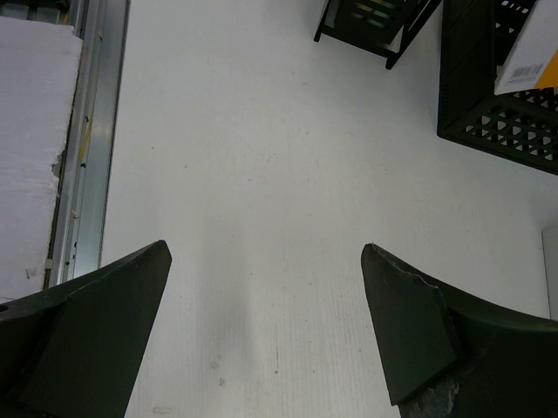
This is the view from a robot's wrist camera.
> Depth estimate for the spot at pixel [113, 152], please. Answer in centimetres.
33.1 centimetres
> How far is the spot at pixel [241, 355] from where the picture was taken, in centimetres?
29.9 centimetres
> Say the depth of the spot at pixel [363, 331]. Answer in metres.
0.329 metres
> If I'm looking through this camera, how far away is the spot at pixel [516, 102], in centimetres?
35.1 centimetres
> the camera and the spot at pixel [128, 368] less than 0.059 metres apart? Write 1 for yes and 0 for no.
0
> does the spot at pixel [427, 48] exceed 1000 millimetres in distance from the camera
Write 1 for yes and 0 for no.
0
